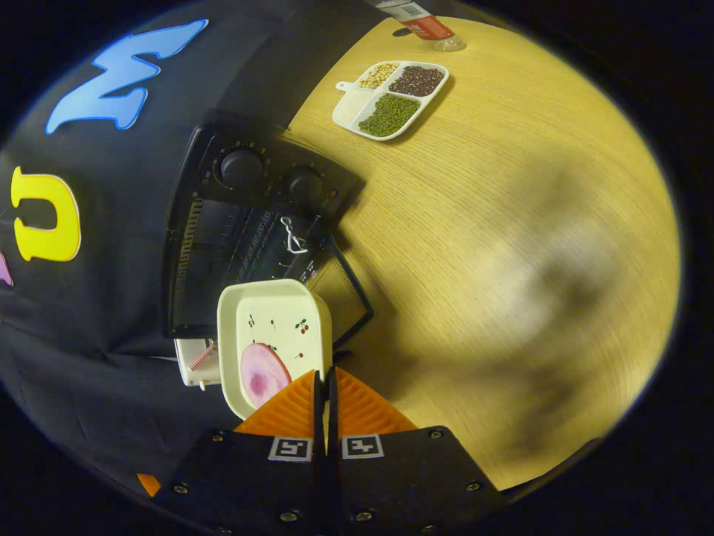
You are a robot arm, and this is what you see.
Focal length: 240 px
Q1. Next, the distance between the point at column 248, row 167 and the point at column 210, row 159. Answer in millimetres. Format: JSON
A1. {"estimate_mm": 33}

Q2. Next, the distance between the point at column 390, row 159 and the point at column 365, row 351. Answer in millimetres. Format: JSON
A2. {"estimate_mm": 238}

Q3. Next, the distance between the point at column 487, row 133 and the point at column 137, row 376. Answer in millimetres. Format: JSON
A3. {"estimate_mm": 1268}

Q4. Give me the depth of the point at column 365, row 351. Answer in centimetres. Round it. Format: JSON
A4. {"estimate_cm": 25}

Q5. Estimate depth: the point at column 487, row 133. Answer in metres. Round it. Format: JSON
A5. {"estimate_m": 0.16}

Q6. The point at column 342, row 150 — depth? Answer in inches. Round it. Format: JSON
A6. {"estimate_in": 11}

